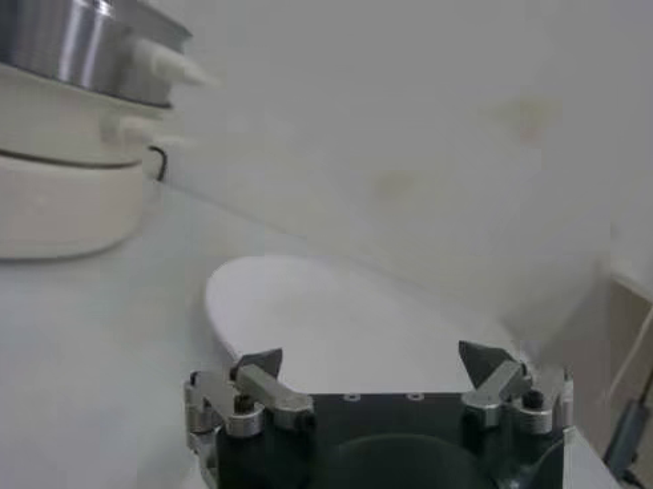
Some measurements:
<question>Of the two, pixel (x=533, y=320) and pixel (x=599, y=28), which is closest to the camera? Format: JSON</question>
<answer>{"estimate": "pixel (x=599, y=28)"}</answer>
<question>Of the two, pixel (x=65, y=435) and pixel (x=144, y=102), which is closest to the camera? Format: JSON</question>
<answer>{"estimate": "pixel (x=65, y=435)"}</answer>
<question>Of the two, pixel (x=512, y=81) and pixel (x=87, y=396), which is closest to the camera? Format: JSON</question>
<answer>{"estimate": "pixel (x=87, y=396)"}</answer>
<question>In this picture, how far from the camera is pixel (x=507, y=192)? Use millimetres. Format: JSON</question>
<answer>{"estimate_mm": 684}</answer>
